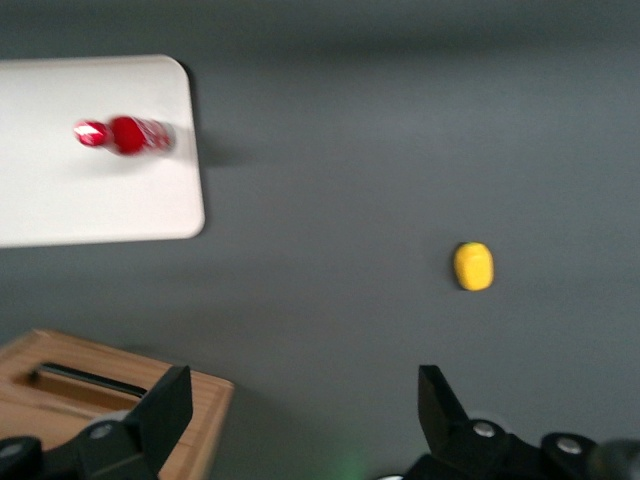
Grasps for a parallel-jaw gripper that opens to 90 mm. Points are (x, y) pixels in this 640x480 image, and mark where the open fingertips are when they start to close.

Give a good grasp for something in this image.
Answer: [[445, 269], [494, 258]]

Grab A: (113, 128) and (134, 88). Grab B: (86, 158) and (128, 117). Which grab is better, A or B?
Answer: B

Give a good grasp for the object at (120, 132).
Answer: [[112, 113], [114, 158]]

